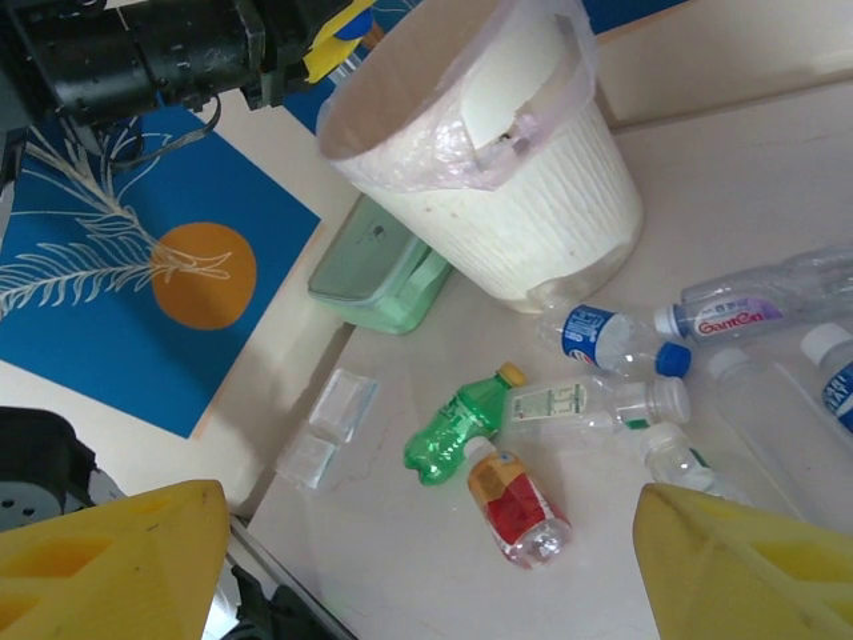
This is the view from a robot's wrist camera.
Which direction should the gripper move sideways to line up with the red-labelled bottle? right
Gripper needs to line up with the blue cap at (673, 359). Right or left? right
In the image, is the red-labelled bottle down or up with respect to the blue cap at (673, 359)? down
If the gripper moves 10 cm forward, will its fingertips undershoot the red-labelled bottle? yes
